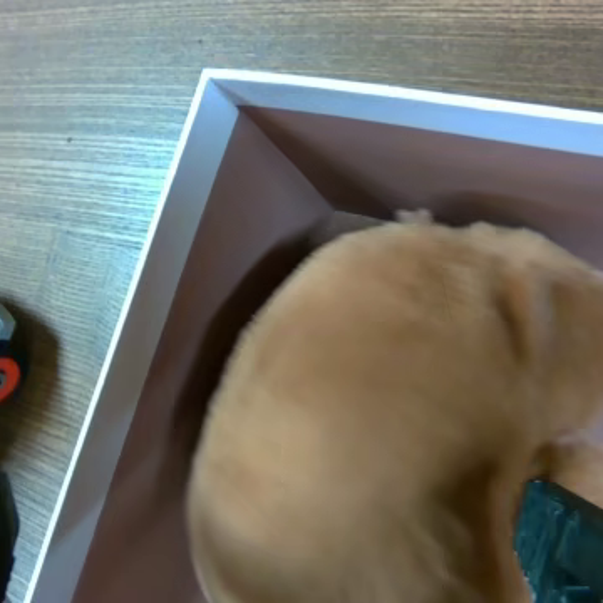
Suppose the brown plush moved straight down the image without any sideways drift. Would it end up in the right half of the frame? yes
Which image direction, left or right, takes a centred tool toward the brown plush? right
